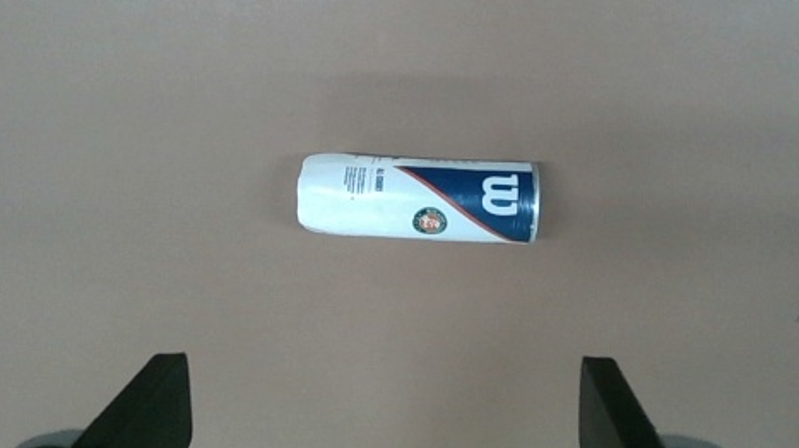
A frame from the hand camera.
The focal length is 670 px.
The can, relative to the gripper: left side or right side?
Left
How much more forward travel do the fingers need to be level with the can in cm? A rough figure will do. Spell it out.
Forty-one centimetres
